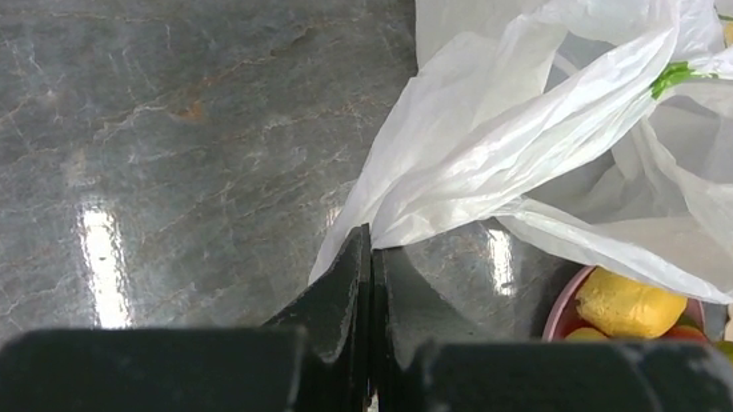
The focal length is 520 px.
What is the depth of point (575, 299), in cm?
44.3
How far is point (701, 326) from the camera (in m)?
0.501
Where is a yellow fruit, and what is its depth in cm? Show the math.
Location: (625, 307)
Opposite edges: (578, 292), (671, 324)
Size in the image = sqrt((671 - 578)**2 + (324 - 292)**2) = 98 px
Physical size ~ 7.6 cm
Distance = focal length * physical size / size in the image = 520 * 7.6 / 98 = 40.3 cm
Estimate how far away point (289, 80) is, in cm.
37.0
